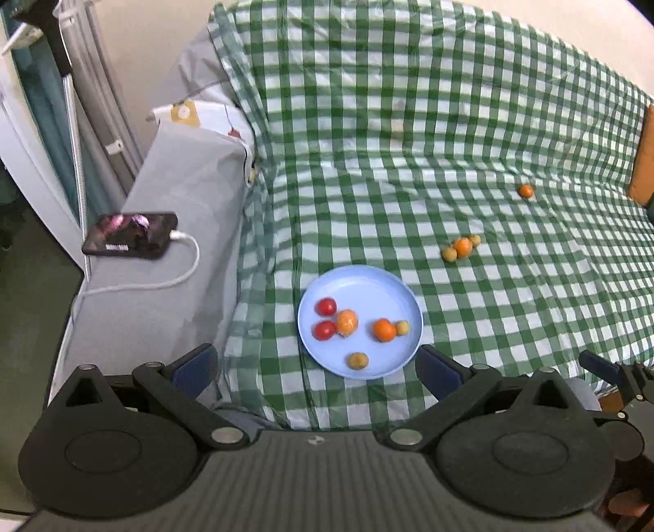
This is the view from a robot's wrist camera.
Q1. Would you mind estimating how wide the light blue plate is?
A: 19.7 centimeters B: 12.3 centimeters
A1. A

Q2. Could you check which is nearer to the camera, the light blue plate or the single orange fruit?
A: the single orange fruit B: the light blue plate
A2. B

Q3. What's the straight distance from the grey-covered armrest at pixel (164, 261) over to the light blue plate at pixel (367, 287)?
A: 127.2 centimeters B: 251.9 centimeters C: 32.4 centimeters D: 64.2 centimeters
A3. C

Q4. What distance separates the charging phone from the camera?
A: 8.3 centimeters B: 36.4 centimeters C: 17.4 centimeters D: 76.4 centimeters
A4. B

